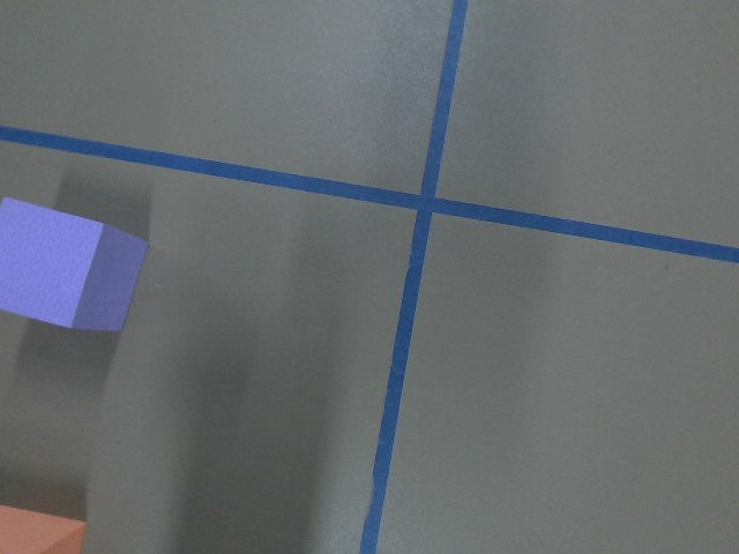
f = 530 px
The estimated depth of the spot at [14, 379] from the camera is 0.34 meters.
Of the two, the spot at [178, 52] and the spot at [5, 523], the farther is the spot at [178, 52].
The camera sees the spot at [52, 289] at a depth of 0.29 meters.
